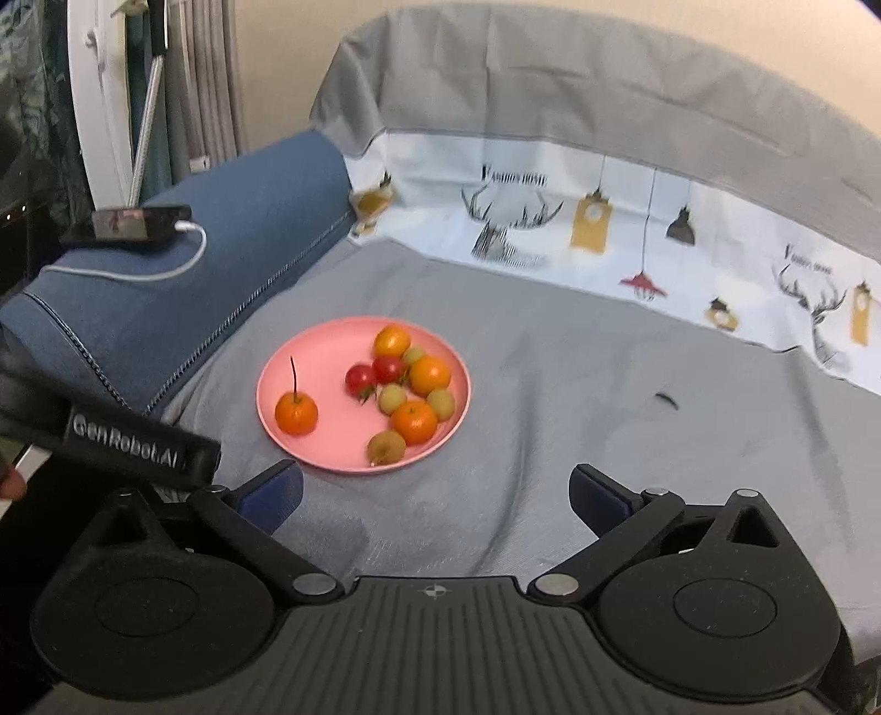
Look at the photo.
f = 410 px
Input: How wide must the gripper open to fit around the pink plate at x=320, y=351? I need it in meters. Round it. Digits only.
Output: 0.20
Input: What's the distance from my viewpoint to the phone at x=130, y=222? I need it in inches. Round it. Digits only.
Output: 12
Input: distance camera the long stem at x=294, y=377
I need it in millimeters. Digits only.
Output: 389
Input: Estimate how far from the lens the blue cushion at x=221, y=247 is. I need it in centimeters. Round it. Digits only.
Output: 38
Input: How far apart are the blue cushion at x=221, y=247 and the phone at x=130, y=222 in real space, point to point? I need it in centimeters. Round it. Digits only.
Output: 11
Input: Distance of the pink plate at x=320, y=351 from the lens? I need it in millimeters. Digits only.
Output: 423
